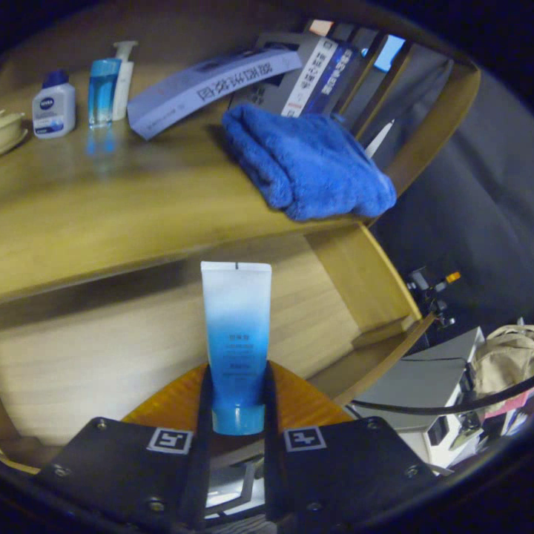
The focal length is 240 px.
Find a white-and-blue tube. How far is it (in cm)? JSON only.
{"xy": [236, 326], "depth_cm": 12.1}
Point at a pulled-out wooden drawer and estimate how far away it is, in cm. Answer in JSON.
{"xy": [87, 356], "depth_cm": 20.6}
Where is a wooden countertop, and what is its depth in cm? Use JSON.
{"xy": [72, 215], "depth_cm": 15.5}
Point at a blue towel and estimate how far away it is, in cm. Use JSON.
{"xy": [308, 165], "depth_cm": 18.6}
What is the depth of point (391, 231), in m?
0.968
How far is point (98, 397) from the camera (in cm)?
18.7
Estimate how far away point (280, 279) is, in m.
0.326
